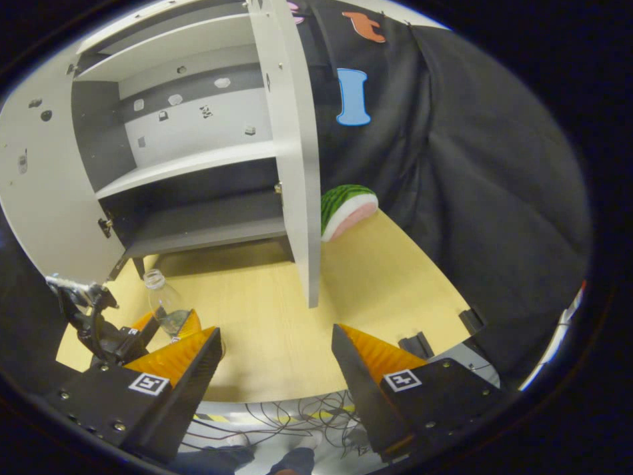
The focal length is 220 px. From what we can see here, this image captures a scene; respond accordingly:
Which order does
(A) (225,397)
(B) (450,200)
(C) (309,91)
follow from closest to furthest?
1. (C) (309,91)
2. (A) (225,397)
3. (B) (450,200)

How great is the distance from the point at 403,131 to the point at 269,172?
607 mm

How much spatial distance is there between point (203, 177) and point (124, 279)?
0.528 m

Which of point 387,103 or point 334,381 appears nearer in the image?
point 334,381

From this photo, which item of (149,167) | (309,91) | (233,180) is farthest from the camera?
(233,180)

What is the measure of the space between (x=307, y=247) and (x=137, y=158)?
0.716 m

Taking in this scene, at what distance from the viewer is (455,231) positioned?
884 mm

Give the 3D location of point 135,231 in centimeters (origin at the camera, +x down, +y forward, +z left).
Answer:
(-3.0, 50.9, 58.0)

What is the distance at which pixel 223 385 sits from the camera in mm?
295

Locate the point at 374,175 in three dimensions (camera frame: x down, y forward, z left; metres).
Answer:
(-0.306, 0.880, -0.265)

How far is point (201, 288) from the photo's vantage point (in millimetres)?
523

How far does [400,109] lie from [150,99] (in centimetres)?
93.4

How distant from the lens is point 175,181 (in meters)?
0.589

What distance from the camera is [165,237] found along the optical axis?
0.506 meters

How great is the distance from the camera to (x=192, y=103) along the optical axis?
459mm

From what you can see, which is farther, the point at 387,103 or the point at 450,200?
the point at 450,200

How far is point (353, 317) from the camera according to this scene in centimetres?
44.7

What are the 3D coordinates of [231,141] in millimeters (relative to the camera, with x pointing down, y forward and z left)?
(-356, 583, 258)

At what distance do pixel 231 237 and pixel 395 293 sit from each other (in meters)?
0.444

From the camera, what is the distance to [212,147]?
57.4 centimetres

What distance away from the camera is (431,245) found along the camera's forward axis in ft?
3.432

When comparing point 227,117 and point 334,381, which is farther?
point 227,117

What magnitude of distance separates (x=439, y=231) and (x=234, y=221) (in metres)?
0.966
